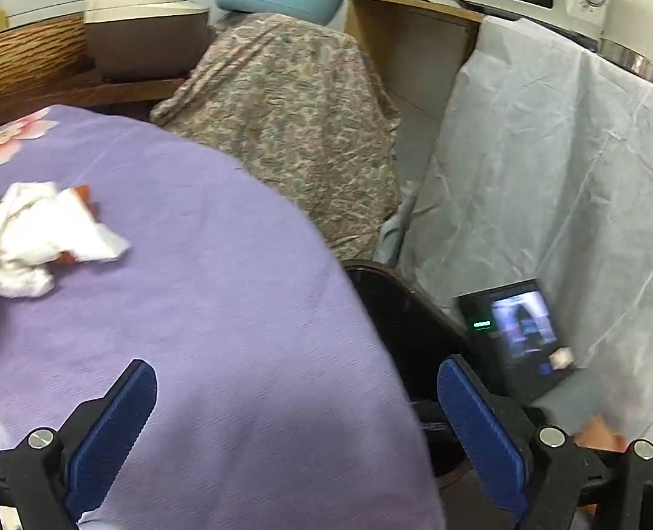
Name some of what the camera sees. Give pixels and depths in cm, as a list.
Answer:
- purple flowered tablecloth (205, 336): 19.0 cm
- floral cloth (289, 105): 68.1 cm
- woven basket (22, 53): 44.0 cm
- creased white sheet (599, 189): 36.5 cm
- wooden cabinet (406, 31): 102.3 cm
- wooden counter (52, 92): 50.1 cm

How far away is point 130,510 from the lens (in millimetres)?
115

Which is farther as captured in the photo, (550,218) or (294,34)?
(294,34)

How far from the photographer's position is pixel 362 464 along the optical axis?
15.4 cm

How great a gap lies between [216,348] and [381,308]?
36.6 centimetres

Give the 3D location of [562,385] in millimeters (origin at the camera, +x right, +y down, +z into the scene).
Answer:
(156, 79, 200)

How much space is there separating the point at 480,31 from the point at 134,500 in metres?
0.744

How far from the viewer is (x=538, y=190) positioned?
470 millimetres

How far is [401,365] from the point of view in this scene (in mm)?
537

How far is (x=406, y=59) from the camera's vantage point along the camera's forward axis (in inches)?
41.88

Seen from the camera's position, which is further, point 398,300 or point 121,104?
point 121,104

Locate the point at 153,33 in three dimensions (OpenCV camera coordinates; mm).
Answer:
(-286, -395, 494)

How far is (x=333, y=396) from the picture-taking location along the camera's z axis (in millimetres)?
179

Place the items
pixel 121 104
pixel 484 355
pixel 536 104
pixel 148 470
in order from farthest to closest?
pixel 121 104 → pixel 536 104 → pixel 484 355 → pixel 148 470

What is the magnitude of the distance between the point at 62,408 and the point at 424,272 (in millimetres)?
655

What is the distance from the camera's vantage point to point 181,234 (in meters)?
0.241

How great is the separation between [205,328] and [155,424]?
0.202 feet

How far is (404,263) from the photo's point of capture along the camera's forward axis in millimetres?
823
